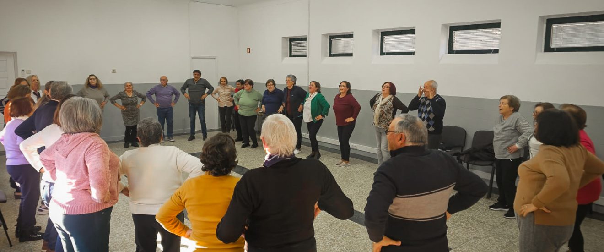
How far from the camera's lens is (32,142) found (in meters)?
2.87

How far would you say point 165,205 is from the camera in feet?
6.66

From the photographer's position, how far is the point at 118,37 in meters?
8.64

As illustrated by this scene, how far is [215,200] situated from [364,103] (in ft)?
19.2

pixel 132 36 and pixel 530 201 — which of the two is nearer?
pixel 530 201

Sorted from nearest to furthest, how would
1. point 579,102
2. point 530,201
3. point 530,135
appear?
point 530,201 → point 530,135 → point 579,102

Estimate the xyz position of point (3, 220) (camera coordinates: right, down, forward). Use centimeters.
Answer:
(-261, 82, 347)

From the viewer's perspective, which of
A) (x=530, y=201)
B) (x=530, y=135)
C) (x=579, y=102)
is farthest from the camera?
(x=579, y=102)

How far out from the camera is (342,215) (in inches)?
79.7

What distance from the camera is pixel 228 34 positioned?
33.7 feet

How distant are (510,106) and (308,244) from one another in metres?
3.42

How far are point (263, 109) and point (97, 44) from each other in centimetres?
386

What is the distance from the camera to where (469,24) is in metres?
6.08

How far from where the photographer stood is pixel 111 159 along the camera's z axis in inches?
93.7

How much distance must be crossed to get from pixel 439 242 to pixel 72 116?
2.13 m

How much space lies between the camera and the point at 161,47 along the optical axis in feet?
30.5

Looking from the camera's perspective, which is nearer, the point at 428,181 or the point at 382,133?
the point at 428,181

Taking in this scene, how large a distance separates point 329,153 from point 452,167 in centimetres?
578

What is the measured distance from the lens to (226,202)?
6.24ft

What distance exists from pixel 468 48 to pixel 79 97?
5552 mm

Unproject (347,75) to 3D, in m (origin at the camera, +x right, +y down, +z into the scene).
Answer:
(0.89, -0.99, 7.81)

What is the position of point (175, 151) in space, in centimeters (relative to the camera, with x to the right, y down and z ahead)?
(-80, 16, 252)
